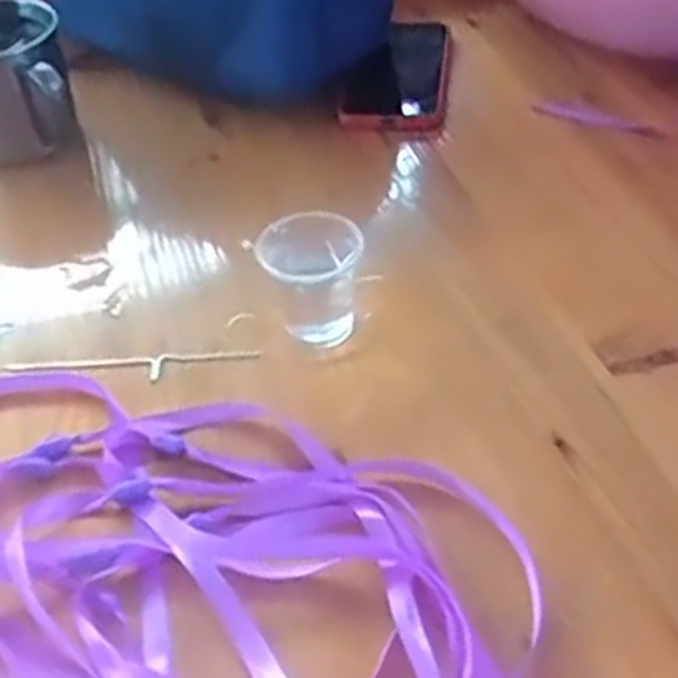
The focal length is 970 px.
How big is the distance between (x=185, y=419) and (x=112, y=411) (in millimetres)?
36

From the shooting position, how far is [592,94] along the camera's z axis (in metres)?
0.652

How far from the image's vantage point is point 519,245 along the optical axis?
0.533 meters

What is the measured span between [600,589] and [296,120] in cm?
37.9

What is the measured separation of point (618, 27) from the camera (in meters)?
0.658

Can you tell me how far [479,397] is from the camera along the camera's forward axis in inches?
17.83

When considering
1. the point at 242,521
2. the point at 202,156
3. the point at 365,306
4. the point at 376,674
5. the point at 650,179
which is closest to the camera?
the point at 376,674

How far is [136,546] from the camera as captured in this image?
15.85 inches

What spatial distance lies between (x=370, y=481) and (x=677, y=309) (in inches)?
7.65

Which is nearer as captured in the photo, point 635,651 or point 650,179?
point 635,651

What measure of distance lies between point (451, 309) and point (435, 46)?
0.948 feet

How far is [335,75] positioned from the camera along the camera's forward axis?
64.8 centimetres

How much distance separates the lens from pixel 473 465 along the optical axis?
424 millimetres

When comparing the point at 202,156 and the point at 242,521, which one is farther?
the point at 202,156

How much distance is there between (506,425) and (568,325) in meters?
0.075

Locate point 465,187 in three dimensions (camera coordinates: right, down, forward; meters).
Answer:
(0.078, -0.093, 0.583)

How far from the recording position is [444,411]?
44.9 centimetres

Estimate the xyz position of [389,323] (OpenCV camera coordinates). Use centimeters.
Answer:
(2.6, -0.8, 49.7)

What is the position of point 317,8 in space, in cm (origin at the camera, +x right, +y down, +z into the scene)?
(-1.3, -21.1, 61.4)

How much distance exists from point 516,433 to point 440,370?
55 mm

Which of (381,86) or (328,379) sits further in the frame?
(381,86)

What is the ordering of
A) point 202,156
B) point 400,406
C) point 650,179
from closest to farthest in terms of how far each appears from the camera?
1. point 400,406
2. point 650,179
3. point 202,156

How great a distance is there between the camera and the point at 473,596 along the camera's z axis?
37.7 centimetres
